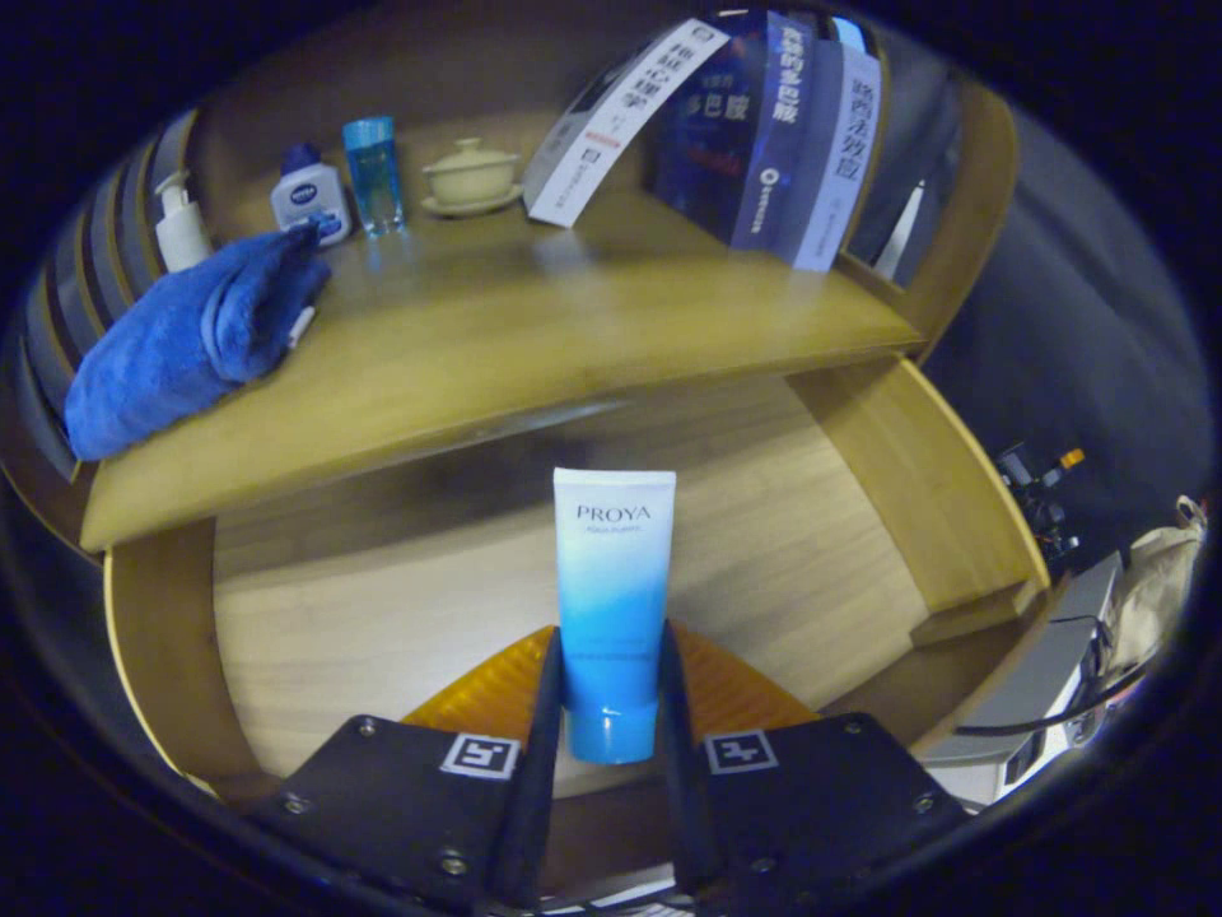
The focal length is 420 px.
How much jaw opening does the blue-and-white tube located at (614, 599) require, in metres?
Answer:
0.033 metres
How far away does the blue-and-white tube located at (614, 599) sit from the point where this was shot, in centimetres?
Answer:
12.2 centimetres
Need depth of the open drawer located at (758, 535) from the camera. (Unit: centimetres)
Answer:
24.2 centimetres
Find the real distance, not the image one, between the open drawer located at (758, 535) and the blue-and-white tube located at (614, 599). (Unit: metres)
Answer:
0.149 metres
